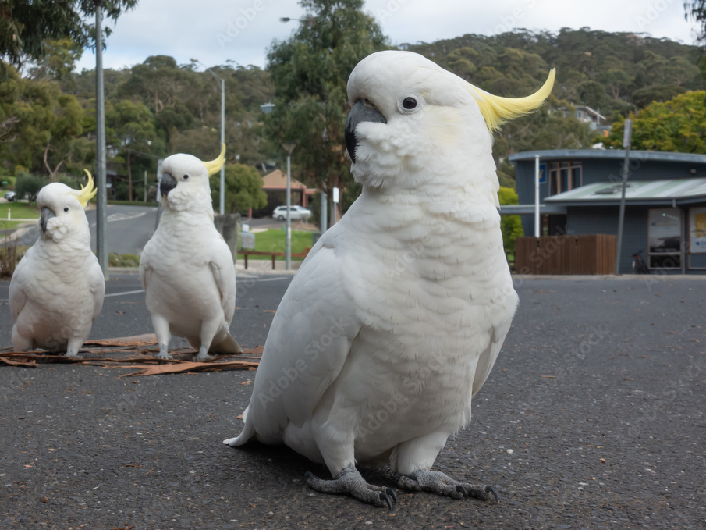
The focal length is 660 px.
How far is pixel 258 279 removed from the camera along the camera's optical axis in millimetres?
15586

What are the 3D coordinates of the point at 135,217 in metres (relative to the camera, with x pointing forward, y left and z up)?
(41.22, 13.75, 3.00)

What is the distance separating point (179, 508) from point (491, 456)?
1.32 metres

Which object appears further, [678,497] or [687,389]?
[687,389]

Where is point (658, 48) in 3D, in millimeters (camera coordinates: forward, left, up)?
(78497, -36216, 25695)

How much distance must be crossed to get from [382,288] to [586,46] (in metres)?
81.7

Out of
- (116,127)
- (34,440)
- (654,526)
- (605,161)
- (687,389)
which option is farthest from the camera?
(116,127)

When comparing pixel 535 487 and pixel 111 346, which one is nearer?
pixel 535 487

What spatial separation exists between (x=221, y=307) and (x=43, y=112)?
17.0 meters

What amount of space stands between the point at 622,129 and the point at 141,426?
32.7 metres

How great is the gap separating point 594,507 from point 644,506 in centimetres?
17

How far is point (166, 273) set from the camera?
173 inches

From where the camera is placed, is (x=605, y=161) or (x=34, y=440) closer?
(x=34, y=440)

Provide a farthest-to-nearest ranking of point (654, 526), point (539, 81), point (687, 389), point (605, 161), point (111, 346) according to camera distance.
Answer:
point (539, 81)
point (605, 161)
point (111, 346)
point (687, 389)
point (654, 526)

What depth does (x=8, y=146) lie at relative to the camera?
770 inches

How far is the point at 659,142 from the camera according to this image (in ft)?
99.7

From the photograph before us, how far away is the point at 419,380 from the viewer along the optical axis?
2.03 meters

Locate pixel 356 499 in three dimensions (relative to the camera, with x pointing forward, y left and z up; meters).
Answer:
(2.19, -0.01, -0.78)

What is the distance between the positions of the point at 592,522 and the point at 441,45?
6653cm

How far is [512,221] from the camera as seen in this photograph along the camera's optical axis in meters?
28.3

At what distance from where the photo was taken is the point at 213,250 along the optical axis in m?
4.49

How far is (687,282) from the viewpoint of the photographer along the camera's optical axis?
43.9 feet

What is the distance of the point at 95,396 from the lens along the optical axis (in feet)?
11.8
